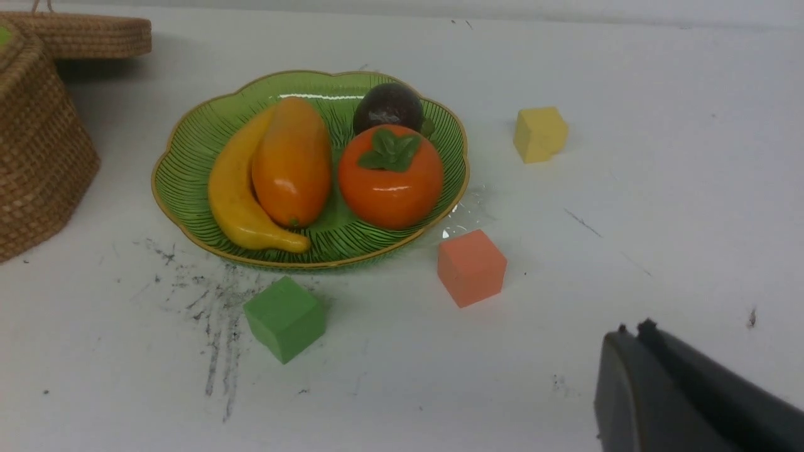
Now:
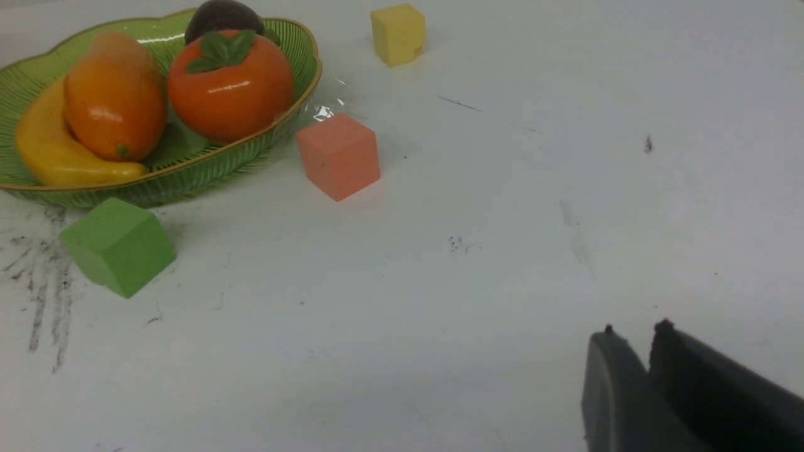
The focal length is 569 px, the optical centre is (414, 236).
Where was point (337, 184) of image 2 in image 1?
[464, 294]
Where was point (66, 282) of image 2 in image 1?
[236, 334]
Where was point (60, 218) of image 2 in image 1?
[233, 265]
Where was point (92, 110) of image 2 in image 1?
[275, 181]
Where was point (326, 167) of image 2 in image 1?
[460, 283]
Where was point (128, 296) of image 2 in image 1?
[284, 362]
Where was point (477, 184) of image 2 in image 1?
[586, 323]
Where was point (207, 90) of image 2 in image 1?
[373, 187]
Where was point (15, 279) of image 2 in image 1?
[196, 319]
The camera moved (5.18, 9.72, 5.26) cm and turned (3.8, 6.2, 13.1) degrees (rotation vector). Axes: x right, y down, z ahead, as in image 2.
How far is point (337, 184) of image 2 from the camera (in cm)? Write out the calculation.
Match in image 1: (464, 294)
Lens distortion: small
Corrected for the turn = (464, 294) rotated by (-3.8, -6.2, -13.1) degrees = (419, 326)
Disparity in y = 326 - 184 = 142 px
Pixels from centre = 326 - 236 = 90 px
Depth = (focal length × move down - pixels from centre × move ahead) / disparity = (569 × 9.72 - 90 × 5.26) / 142 = (5530.68 - 473.4) / 142 = 5057.28 / 142 = 35.6 cm
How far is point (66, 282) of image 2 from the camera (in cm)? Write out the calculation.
Match in image 1: (236, 334)
Lens distortion: small
Corrected for the turn = (236, 334) rotated by (-3.8, -6.2, -13.1) degrees = (196, 425)
Disparity in y = 425 - 282 = 143 px
Pixels from centre = 425 - 236 = 189 px
Depth = (focal length × move down - pixels from centre × move ahead) / disparity = (569 × 9.72 - 189 × 5.26) / 143 = (5530.68 - 994.14) / 143 = 4536.54 / 143 = 31.7 cm
